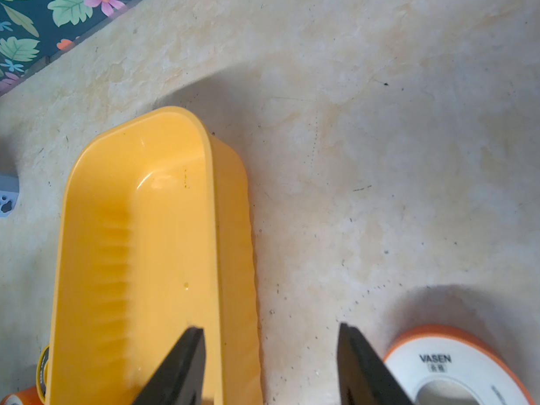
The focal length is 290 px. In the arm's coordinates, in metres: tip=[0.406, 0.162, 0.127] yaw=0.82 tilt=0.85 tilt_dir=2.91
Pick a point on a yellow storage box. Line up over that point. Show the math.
Yellow storage box: at (156, 256)
Where the gripper would land: (347, 302)
Offset right in the picture ≈ -0.171 m
Offset up in the picture ≈ 0.026 m
Picture right, in the arm's axes = (cos(yaw), sin(yaw)) = (cos(0.82), sin(0.82)) = (0.682, 0.731)
Picture up, in the arm's axes = (-sin(yaw), cos(yaw)) = (-0.731, 0.682)
Move = offset right × picture right + offset up × picture up = -0.171 × (0.682, 0.731) + 0.026 × (-0.731, 0.682) = (-0.136, -0.107) m
New position = tip + move = (0.406, 0.162) + (-0.136, -0.107) = (0.270, 0.055) m
Distance to move = √((-0.136)² + (-0.107)²) = 0.173 m
Lined up before the move (within 0.02 m)? 0.173 ≥ 0.02, so no
